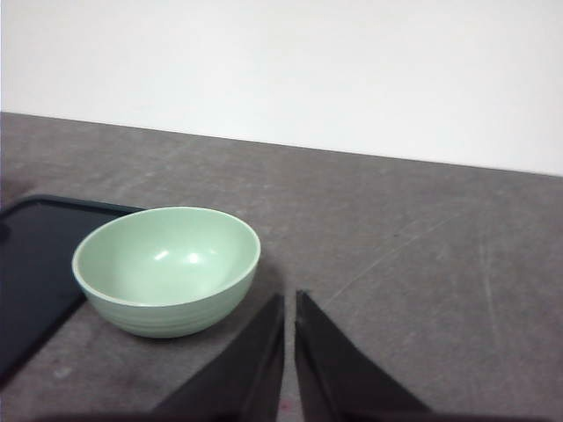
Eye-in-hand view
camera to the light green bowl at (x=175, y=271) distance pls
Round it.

37 centimetres.

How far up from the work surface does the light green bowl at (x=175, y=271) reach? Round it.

6 centimetres.

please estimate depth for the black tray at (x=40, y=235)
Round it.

40 centimetres.

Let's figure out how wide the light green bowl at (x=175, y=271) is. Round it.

12 centimetres.

